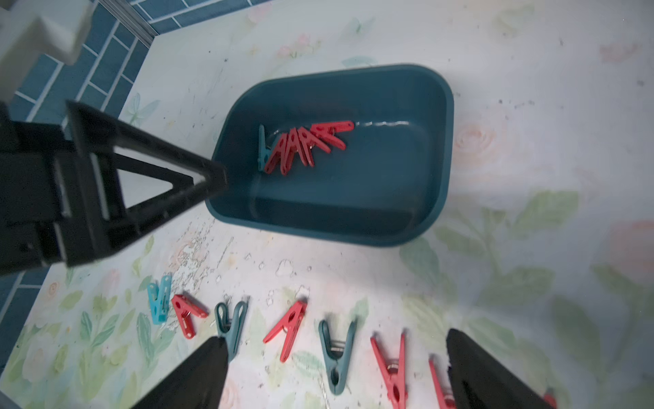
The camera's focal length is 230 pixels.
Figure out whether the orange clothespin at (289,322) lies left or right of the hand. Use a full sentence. To reach the orange clothespin at (289,322), the hand has to go left.
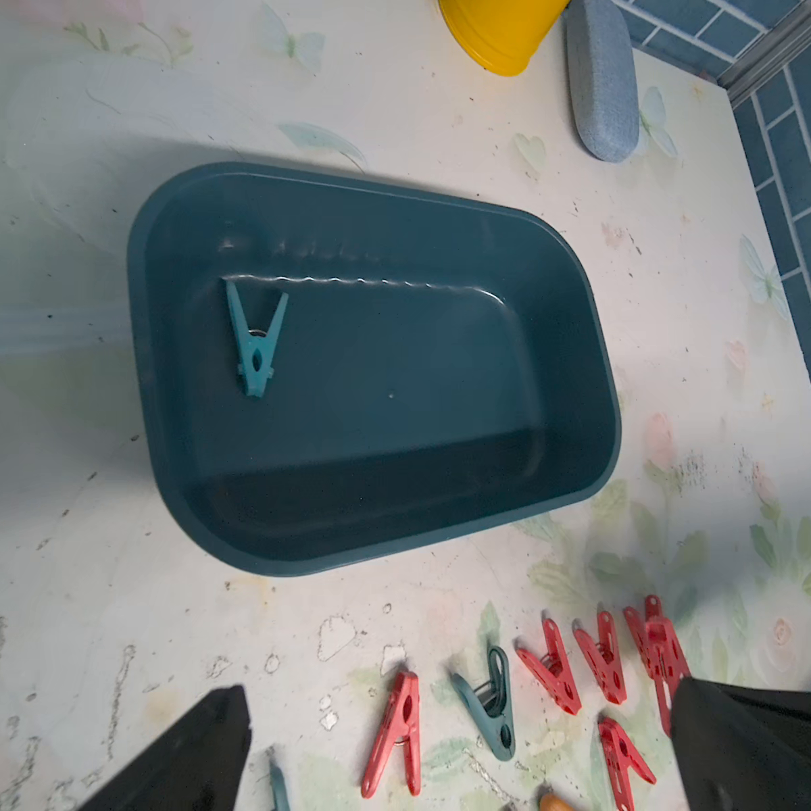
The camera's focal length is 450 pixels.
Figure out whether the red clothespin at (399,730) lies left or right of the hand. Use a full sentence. To reach the red clothespin at (399,730), the hand has to go left.
